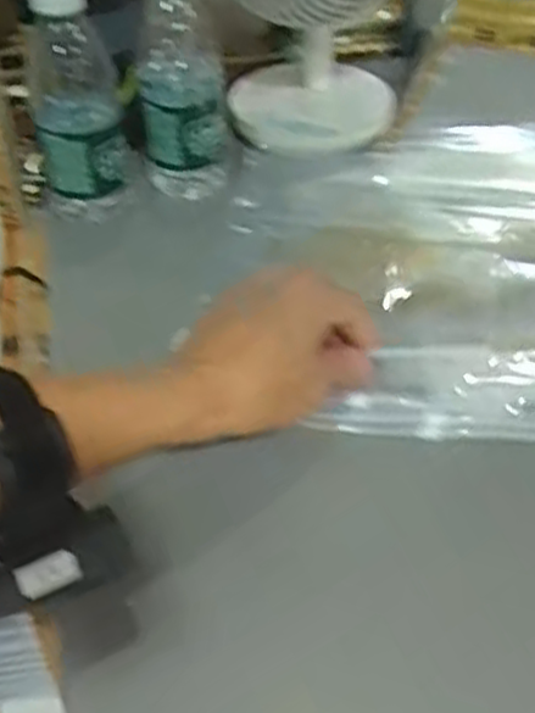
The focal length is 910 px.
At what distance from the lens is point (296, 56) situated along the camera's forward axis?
784mm

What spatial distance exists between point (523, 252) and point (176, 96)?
0.275 metres

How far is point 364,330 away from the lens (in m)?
0.525

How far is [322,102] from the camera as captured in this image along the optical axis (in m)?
0.746

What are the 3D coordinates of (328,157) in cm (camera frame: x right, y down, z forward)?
(4.6, -15.2, 68.3)

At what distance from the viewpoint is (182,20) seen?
2.116ft

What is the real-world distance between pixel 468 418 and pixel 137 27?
0.370 meters

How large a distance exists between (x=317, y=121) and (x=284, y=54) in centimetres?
10.5

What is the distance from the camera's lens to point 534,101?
702mm

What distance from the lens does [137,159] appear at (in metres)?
0.667

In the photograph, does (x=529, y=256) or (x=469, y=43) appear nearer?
(x=529, y=256)

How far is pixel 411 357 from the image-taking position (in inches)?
20.96

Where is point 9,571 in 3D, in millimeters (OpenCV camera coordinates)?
(-109, 90, 393)

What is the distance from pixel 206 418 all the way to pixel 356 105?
0.391 metres

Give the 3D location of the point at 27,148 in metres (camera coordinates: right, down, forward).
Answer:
(-0.231, -0.201, 0.879)

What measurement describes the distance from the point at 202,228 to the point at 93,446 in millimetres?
290

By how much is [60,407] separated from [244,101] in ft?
1.389

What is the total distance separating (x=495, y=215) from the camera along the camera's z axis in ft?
2.045

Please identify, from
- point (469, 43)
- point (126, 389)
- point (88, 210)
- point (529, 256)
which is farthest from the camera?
point (469, 43)

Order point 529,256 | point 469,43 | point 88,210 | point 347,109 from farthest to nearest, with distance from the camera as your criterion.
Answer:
point 469,43
point 347,109
point 88,210
point 529,256

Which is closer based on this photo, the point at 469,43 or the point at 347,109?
the point at 347,109

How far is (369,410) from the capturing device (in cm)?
51.7
